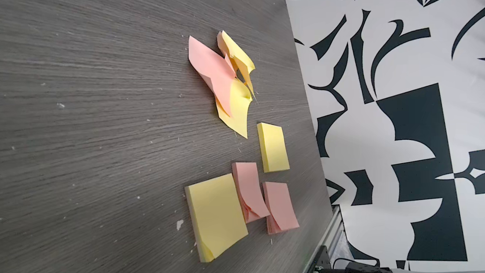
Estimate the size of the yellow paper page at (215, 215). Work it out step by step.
True size ≈ 7.5 cm
Endpoints: (206, 181), (225, 250)
Apparent size = √((225 − 206)² + (250 − 181)²) = 72 px
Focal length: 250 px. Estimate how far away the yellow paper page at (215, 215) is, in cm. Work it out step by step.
Depth = focal length × true size / apparent size = 250 × 7.5 / 72 = 26.0 cm
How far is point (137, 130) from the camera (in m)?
0.218
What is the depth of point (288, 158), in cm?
49.5
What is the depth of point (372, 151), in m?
0.689
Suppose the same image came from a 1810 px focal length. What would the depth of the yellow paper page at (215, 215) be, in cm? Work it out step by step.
Depth = focal length × true size / apparent size = 1810 × 7.5 / 72 = 188.5 cm
